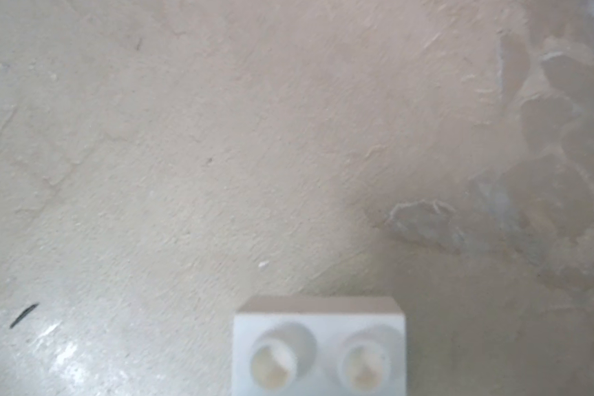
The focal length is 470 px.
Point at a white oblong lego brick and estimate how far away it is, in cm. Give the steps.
Location: (284, 348)
Endpoints: (251, 378), (311, 333)
Apparent size = √((311 - 251)² + (378 - 333)²) = 75 px
True size ≈ 1.3 cm
Depth = focal length × true size / apparent size = 470 × 1.3 / 75 = 8.1 cm
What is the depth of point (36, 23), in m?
0.157
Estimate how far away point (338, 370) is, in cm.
8.6
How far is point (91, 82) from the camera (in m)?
0.155
